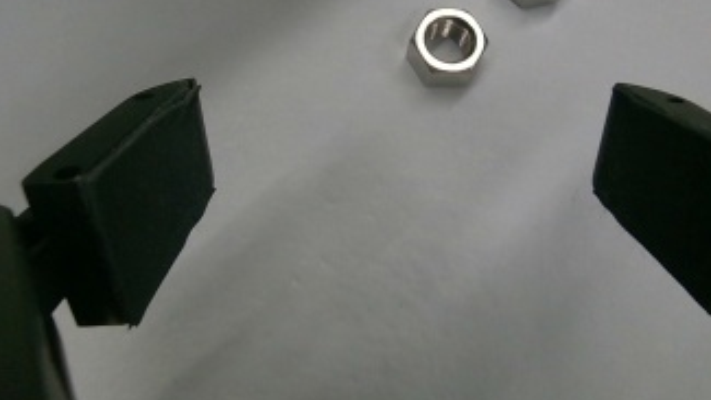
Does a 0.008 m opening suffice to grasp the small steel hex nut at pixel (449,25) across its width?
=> no
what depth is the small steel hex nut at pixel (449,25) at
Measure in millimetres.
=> It's about 144 mm away.
